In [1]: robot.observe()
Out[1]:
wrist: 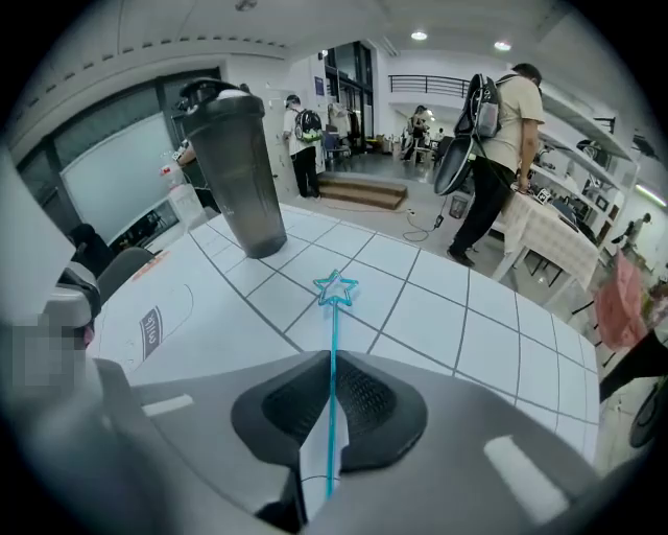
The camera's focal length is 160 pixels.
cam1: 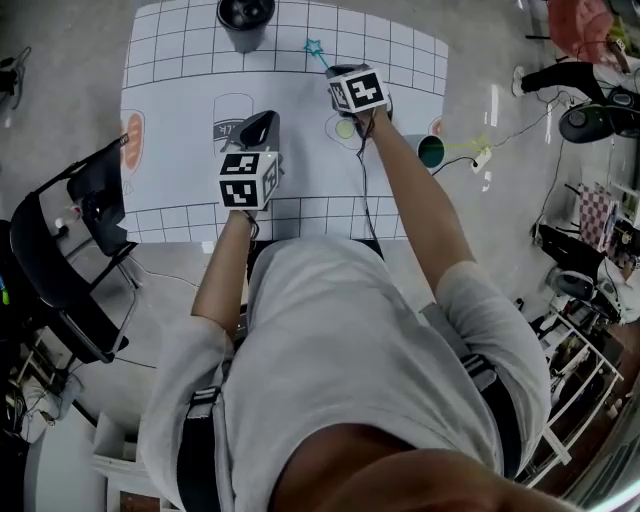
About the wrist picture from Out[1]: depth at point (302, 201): 255 cm.
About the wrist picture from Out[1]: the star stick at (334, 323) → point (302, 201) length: 278 cm.
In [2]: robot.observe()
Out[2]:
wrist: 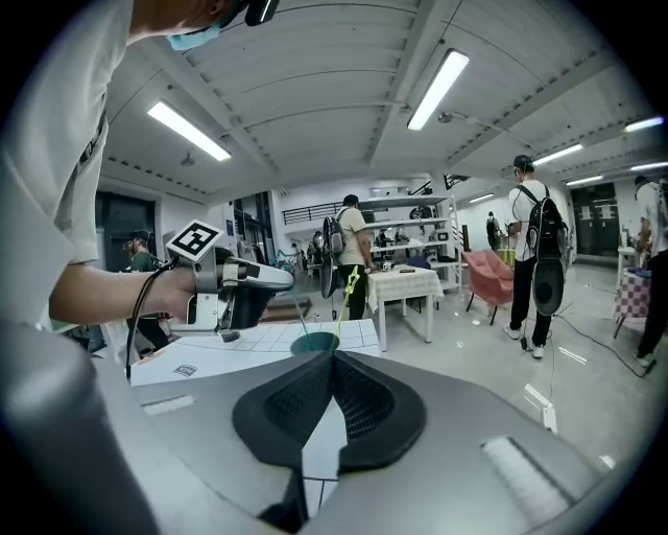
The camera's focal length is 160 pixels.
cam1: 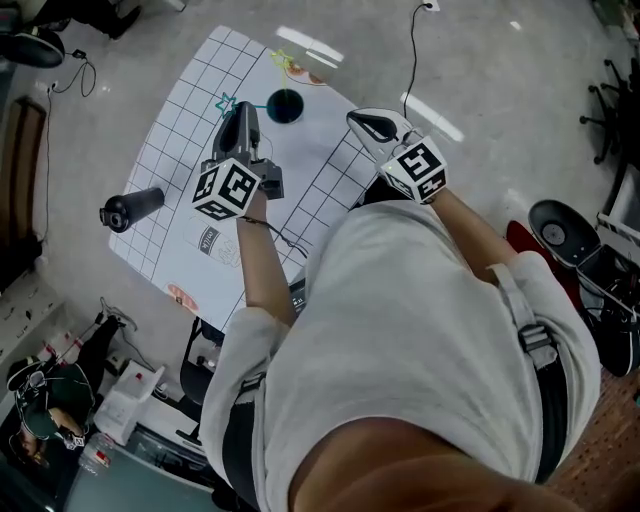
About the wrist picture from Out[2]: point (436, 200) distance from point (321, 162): 235 cm.
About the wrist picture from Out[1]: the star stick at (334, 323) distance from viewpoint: 13 cm.
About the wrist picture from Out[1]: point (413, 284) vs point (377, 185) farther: Point (377, 185).
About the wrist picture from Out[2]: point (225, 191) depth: 288 cm.
